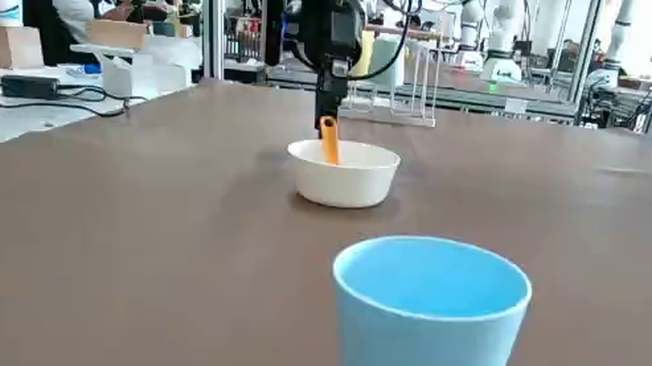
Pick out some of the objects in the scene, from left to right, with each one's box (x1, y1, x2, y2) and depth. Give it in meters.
- black power adapter: [0, 75, 60, 100]; 0.895 m
- white bowl: [288, 139, 401, 207]; 0.500 m

